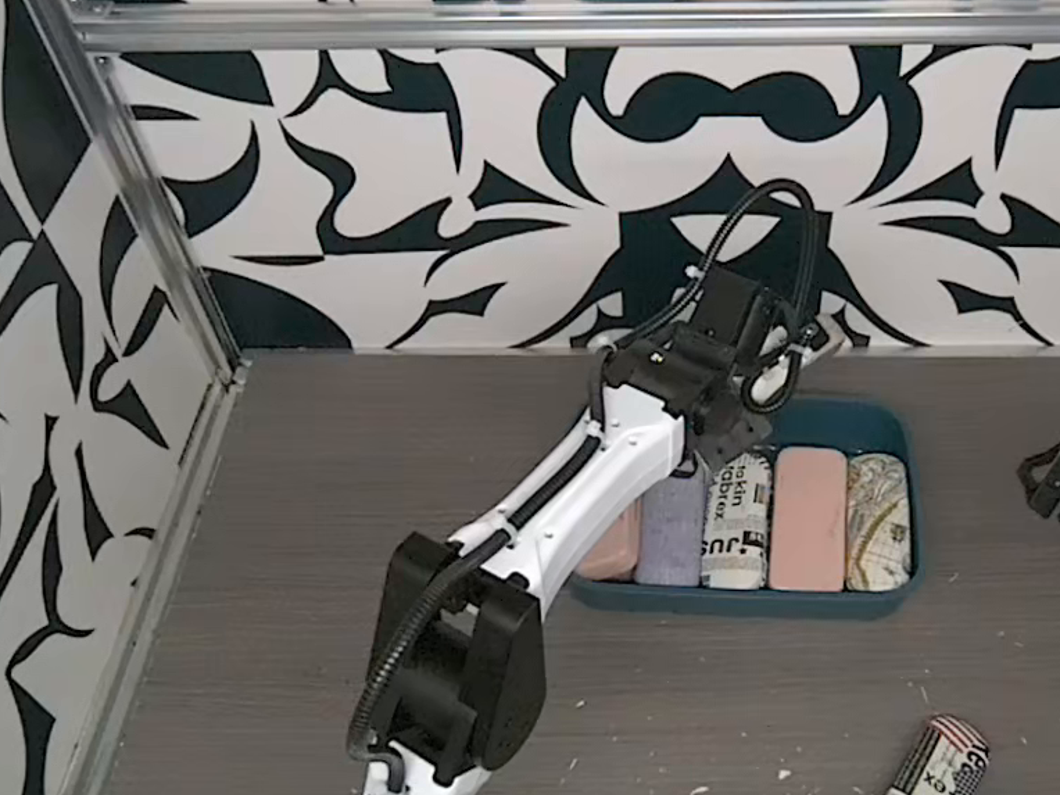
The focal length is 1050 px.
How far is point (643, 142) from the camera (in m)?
1.064
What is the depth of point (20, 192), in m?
0.899
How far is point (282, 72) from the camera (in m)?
0.996
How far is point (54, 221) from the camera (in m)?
0.944
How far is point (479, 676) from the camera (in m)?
0.586
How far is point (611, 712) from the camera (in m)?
0.955
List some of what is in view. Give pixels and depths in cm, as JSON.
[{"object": "map print glasses case", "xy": [878, 494], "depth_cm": 101.5}, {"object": "text print glasses case", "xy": [734, 537], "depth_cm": 98.4}, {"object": "aluminium frame back crossbar", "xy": [90, 21], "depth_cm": 93.1}]
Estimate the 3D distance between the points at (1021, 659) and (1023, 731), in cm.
7.7
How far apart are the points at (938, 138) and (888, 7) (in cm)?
15.2
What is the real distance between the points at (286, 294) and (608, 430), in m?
0.677
